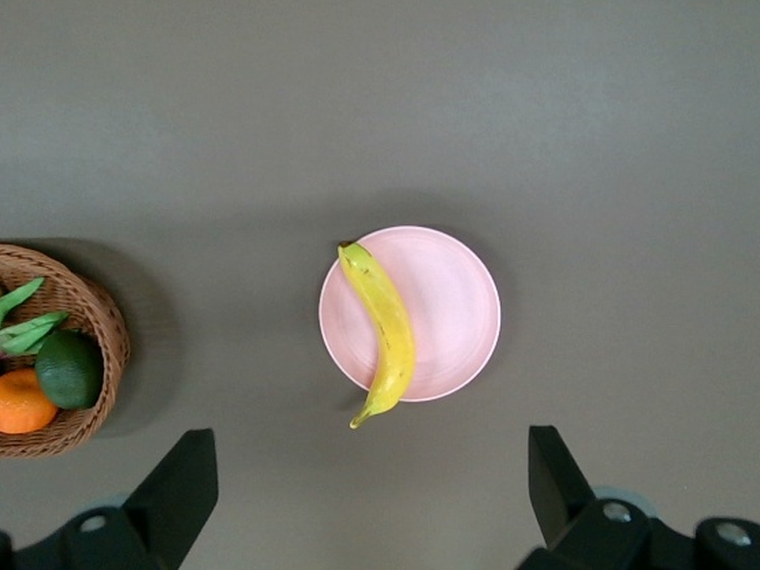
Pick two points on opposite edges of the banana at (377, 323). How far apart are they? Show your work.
Real size ≈ 16.9 cm
Edge pixels: (373, 258), (384, 410)
Apparent size = √((384 - 373)² + (410 - 258)²) = 152 px
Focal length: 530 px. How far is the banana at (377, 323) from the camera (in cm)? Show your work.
Depth = focal length × real size / apparent size = 530 × 16.9 / 152 = 58.9 cm
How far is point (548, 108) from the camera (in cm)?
54.5
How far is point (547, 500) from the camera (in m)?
0.128
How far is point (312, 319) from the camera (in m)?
0.609
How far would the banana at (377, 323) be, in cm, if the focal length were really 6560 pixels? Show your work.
Depth = focal length × real size / apparent size = 6560 × 16.9 / 152 = 729.4 cm
